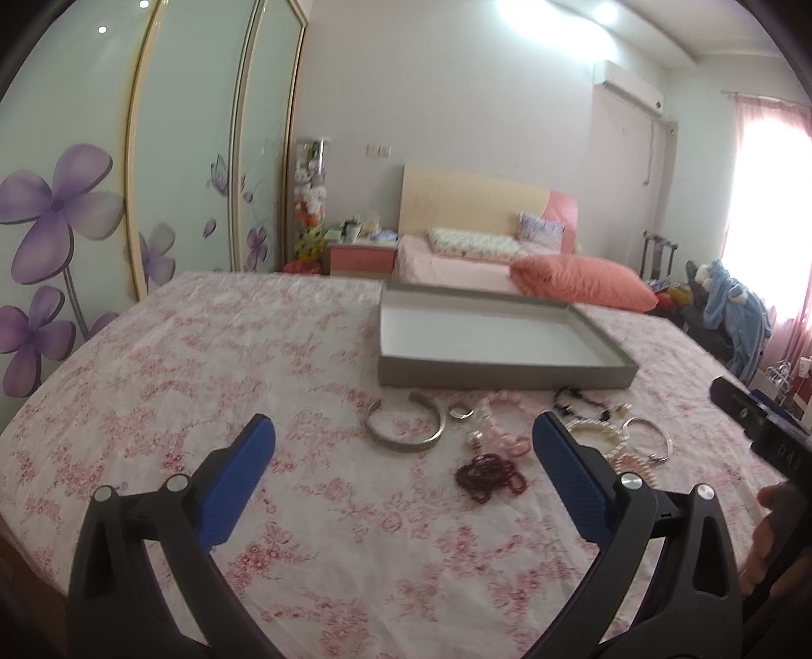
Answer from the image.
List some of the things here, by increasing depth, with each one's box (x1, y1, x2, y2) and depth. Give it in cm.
- silver bangle: [364, 391, 447, 453], 23.0 cm
- pink bead bracelet: [477, 391, 533, 457], 23.2 cm
- white pearl bracelet: [565, 419, 627, 460], 25.3 cm
- silver ring: [448, 402, 474, 421], 27.6 cm
- gray rectangular tray: [378, 282, 639, 390], 39.2 cm
- pink pillow: [510, 254, 658, 312], 123.5 cm
- pink nightstand: [325, 239, 397, 279], 204.3 cm

